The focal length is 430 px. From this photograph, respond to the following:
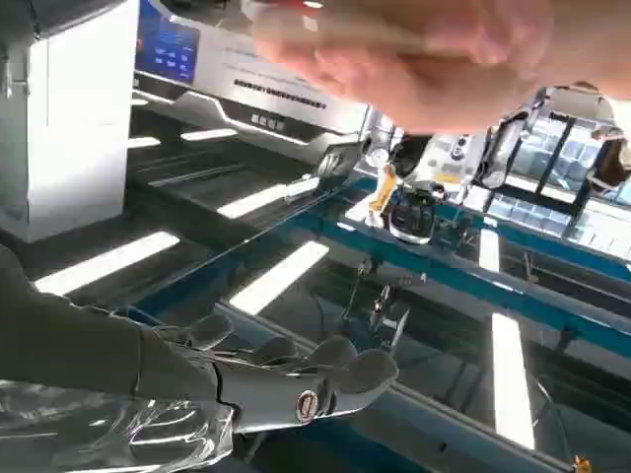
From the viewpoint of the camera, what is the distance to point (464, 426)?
2.23 metres

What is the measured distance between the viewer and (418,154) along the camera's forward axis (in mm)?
1858

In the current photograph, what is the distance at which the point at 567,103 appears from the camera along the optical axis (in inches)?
172.31

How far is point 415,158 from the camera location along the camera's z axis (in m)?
1.86

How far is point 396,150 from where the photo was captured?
1896mm

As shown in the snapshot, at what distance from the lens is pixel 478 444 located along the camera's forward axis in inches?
87.21
